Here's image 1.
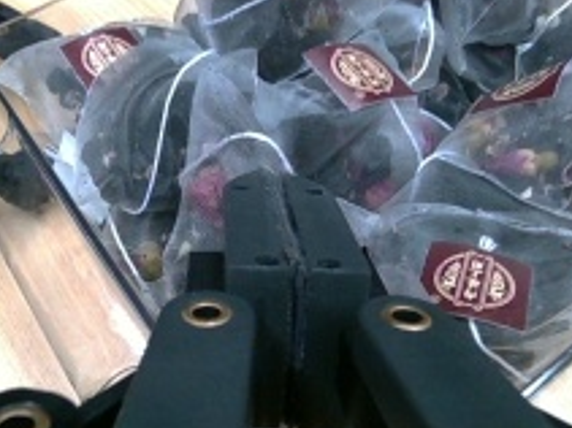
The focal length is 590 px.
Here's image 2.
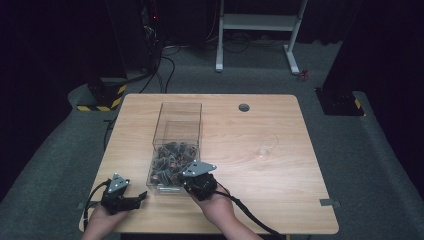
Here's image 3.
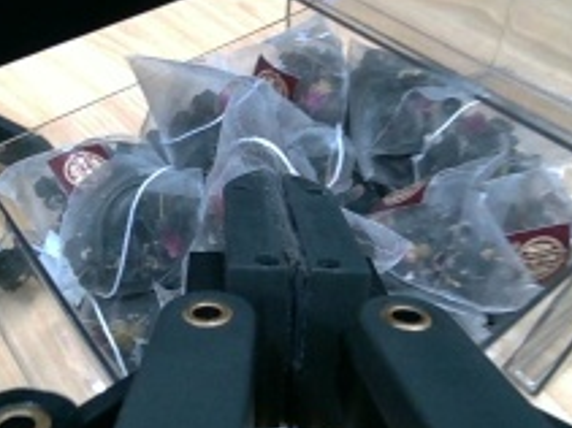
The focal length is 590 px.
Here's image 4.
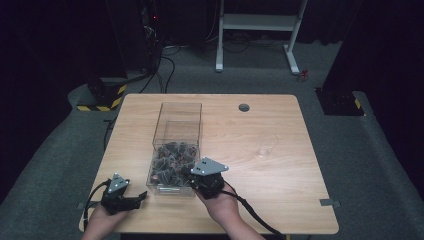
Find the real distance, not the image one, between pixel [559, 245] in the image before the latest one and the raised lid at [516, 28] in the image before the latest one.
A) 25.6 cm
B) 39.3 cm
A
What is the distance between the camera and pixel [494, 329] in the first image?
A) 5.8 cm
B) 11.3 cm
B
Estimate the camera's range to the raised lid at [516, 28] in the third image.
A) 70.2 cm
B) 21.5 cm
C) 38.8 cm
C
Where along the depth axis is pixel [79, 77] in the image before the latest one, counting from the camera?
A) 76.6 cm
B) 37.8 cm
B
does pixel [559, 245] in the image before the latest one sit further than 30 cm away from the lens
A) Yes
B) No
B
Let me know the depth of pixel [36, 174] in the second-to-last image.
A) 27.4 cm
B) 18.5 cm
B
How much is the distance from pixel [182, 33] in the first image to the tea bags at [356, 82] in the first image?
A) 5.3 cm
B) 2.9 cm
A
